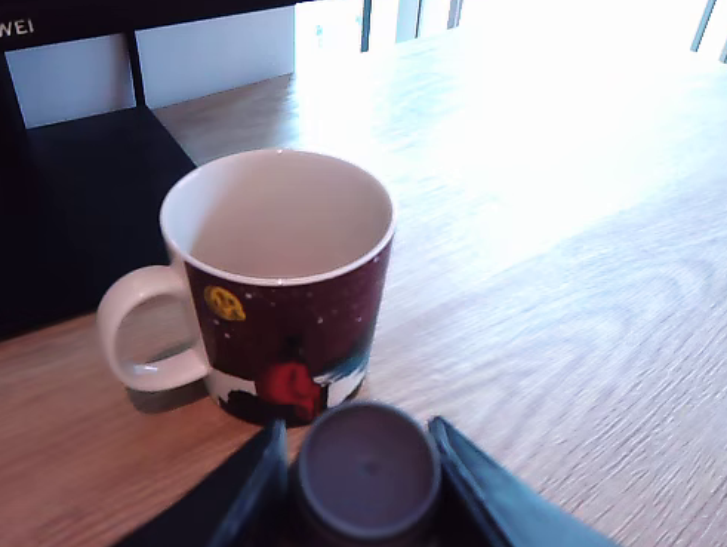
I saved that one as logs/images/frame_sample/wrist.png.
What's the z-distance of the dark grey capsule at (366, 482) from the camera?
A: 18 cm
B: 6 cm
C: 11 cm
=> C: 11 cm
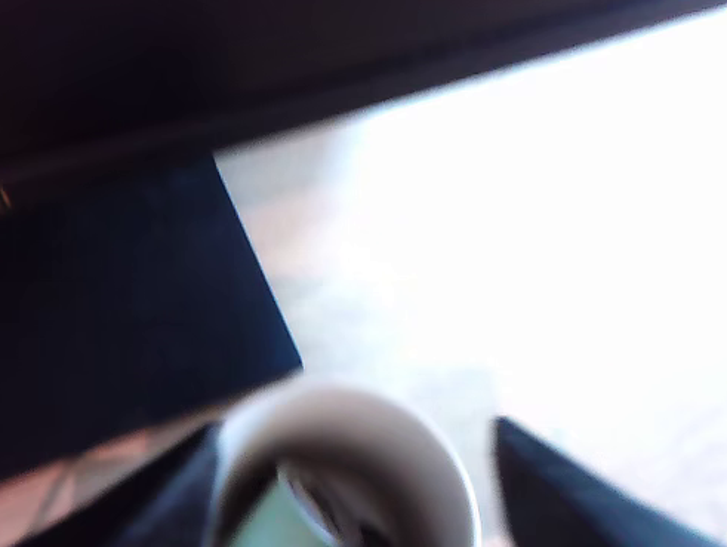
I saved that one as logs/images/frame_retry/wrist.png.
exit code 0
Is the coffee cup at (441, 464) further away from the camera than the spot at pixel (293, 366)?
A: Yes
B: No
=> B: No
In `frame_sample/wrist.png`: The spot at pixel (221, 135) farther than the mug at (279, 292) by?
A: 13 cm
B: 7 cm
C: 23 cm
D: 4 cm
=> C: 23 cm
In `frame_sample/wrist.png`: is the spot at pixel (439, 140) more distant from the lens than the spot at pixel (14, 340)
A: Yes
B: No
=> A: Yes
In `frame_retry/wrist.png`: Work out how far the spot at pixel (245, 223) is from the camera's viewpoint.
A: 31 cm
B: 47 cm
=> A: 31 cm
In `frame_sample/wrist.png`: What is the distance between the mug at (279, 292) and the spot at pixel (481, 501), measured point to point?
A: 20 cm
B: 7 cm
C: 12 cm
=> C: 12 cm
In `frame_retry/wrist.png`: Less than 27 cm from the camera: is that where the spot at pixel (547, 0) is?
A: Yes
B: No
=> A: Yes
